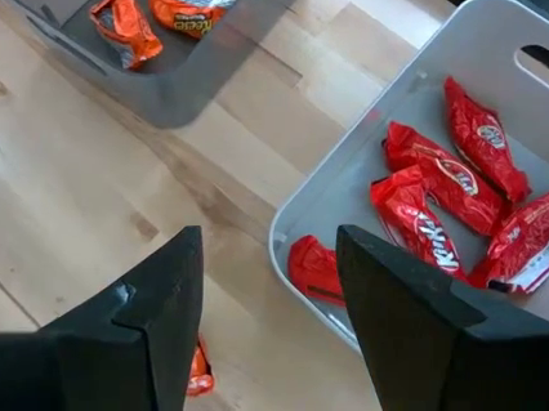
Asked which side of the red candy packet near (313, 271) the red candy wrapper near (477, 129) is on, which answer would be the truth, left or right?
Right.
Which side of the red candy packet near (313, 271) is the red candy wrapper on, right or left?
Right.
